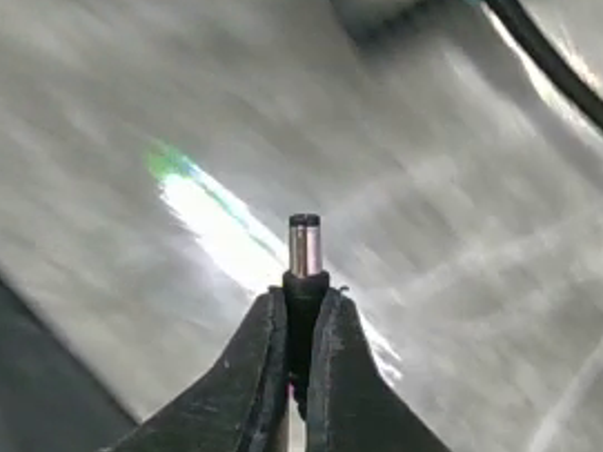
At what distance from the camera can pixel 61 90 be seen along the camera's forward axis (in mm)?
282

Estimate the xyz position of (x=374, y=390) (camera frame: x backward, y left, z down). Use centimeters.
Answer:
(-10.1, -0.9, 1.9)

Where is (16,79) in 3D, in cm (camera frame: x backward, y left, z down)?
(-28.7, 9.2, -4.8)

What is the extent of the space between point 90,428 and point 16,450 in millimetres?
26

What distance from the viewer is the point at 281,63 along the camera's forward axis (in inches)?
10.19

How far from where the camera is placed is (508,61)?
238 millimetres

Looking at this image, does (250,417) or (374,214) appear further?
(374,214)

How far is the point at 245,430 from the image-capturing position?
8.9 cm

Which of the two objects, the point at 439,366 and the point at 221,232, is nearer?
the point at 439,366

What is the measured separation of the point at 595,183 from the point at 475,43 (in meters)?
0.051

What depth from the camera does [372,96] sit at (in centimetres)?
24.9

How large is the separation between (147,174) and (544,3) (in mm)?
126

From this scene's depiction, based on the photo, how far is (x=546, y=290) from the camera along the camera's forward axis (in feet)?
0.753

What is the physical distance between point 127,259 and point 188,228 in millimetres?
22

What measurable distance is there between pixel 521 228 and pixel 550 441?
56 millimetres

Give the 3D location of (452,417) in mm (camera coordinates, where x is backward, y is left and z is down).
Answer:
(-235, -41, 51)

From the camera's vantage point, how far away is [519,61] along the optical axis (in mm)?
237

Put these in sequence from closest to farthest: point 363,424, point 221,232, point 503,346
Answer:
point 363,424 < point 503,346 < point 221,232

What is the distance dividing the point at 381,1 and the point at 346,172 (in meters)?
0.050

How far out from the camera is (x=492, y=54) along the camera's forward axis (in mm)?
239

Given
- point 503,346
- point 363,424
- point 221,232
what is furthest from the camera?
point 221,232

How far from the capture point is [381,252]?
0.245 metres
